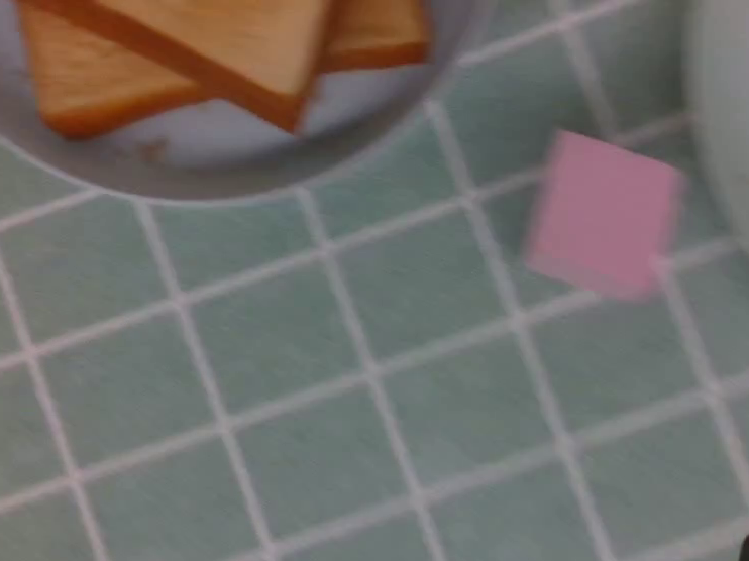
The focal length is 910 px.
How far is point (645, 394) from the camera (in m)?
0.28
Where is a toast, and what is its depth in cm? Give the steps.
Location: (104, 87)
Edge pixels: (71, 139), (116, 44)
Size in pixels = sqrt((116 - 71)**2 + (139 - 44)**2) = 105 px
Physical size ~ 3.1 cm
Depth = focal length * physical size / size in pixels = 910 * 3.1 / 105 = 26.9 cm
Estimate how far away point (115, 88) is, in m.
0.27
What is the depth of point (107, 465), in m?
0.28
